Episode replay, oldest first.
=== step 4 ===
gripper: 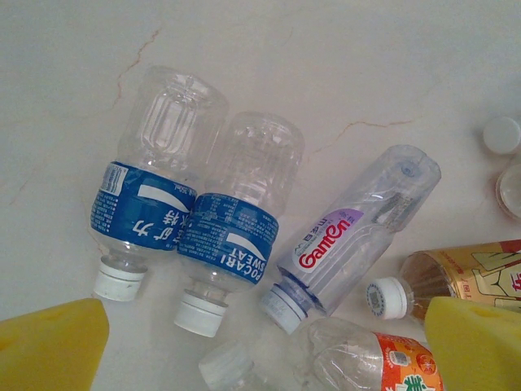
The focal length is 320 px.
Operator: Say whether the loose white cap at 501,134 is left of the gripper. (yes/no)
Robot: No
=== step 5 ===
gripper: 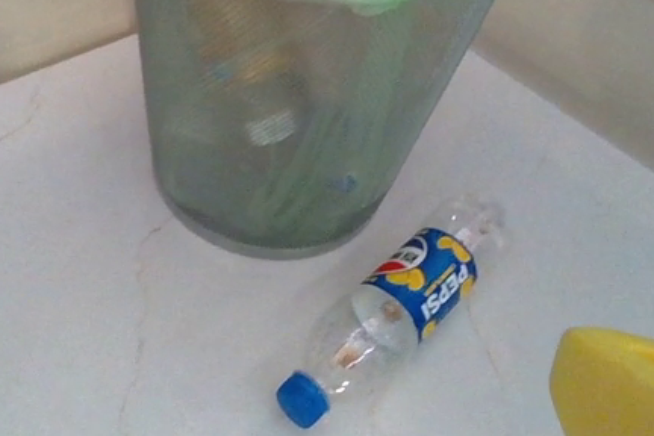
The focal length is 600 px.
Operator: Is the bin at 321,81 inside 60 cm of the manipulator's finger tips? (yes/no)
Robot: Yes
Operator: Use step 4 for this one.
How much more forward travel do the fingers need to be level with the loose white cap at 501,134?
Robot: The approach depth from the fingertips to the loose white cap at 501,134 is about 23 cm.
